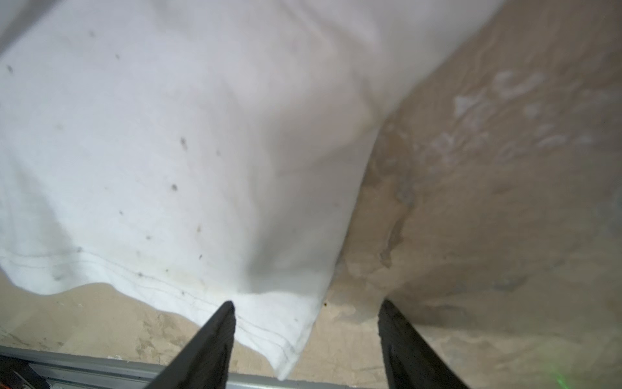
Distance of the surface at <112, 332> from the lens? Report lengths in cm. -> Maybe 16.5 cm.
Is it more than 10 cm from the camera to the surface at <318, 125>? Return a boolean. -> False
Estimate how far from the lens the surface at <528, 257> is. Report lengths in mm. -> Looks like 71 mm.
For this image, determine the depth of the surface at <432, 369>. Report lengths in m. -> That's 0.061 m.
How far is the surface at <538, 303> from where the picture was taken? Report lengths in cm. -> It's roughly 7.8 cm from the lens.
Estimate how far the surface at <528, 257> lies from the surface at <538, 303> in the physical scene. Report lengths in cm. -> About 2.1 cm, straight-line.
